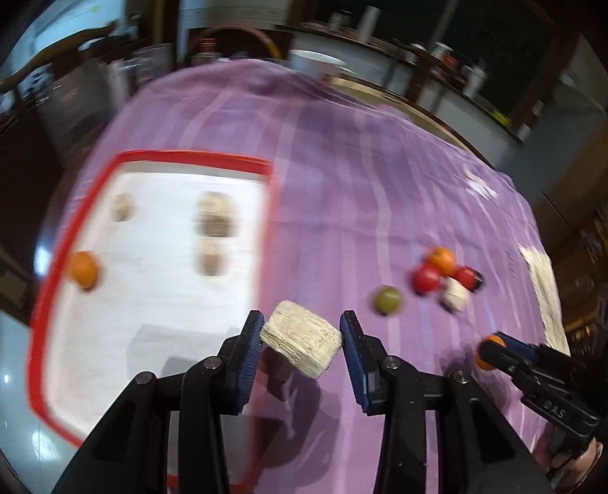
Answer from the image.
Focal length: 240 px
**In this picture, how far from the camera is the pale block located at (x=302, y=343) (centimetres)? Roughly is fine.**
10

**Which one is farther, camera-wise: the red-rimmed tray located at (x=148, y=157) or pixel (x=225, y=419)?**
red-rimmed tray located at (x=148, y=157)

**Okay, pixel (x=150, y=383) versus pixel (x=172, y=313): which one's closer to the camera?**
pixel (x=150, y=383)

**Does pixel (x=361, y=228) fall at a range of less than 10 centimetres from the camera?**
No

